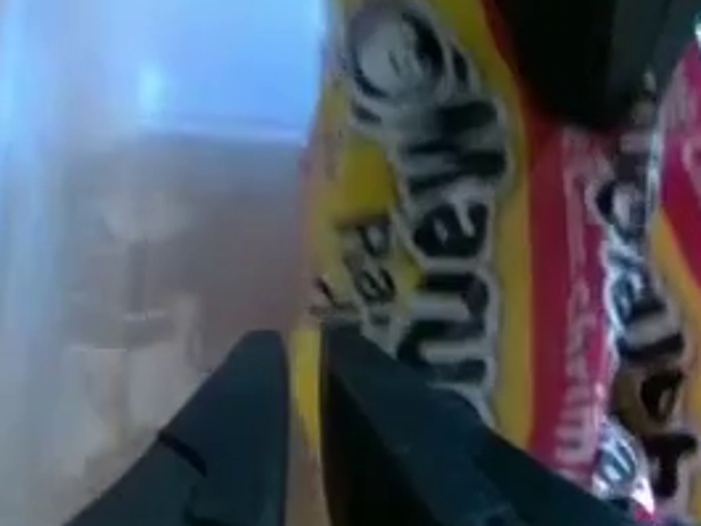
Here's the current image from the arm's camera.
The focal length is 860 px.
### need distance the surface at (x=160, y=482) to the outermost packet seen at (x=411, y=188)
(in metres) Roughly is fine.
Roughly 0.06 m

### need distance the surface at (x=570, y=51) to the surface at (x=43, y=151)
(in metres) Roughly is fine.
Roughly 0.14 m

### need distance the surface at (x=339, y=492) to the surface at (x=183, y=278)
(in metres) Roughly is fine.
Roughly 0.12 m

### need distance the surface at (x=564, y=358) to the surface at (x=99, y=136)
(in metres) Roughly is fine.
Roughly 0.14 m

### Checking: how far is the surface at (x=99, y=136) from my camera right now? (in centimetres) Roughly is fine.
Roughly 21 cm

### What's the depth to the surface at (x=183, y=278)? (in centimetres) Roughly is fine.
Roughly 21 cm

